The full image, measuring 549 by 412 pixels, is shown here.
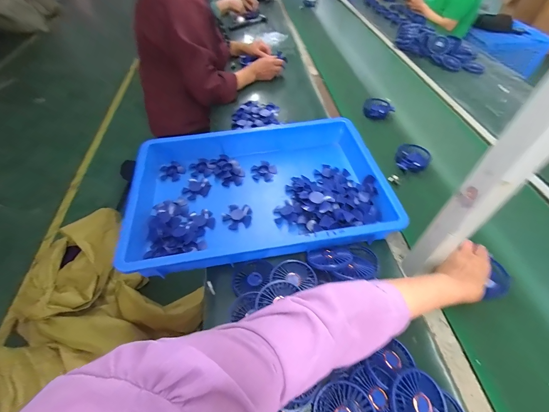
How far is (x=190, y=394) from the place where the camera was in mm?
162

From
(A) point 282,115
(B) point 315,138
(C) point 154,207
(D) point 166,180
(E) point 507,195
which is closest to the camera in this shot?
(E) point 507,195

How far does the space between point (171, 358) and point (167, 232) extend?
420 millimetres

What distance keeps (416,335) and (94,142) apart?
2042mm

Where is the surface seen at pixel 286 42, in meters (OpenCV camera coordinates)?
(0.053, -0.739, 1.168)

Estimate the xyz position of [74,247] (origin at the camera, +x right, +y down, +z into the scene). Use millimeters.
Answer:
(-856, 177, 1102)

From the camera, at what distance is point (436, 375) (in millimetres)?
401

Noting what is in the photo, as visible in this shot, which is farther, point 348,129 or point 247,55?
point 247,55

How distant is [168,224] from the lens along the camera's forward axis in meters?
0.556

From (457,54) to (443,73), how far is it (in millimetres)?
174

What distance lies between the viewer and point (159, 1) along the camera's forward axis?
2.645 feet

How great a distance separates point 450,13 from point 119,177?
2.026 meters

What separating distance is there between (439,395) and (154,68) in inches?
45.04

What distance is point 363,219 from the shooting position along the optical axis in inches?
21.93

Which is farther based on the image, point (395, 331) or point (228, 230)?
point (228, 230)

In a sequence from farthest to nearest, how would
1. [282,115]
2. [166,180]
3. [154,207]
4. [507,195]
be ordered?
[282,115] → [166,180] → [154,207] → [507,195]

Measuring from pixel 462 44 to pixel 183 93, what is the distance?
1246 mm

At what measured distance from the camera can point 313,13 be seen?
1.515 meters

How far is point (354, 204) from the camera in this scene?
0.557 metres

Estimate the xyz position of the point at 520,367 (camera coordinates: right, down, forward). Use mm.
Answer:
(405, 266, 421)

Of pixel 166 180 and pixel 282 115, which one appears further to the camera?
pixel 282 115

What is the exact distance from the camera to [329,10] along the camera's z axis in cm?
152.7

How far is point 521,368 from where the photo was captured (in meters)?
0.420
